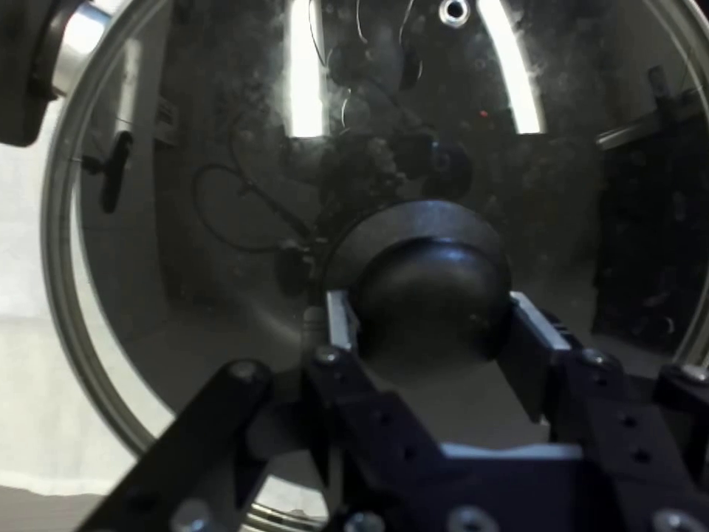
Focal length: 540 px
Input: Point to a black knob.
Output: x=433, y=295
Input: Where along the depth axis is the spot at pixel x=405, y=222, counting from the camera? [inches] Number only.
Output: 7
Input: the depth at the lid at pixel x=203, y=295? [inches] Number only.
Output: 8
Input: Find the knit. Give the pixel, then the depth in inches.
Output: Knit not found
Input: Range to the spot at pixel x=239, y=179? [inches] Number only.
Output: 8
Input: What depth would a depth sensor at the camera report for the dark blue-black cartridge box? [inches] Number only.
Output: Not in frame
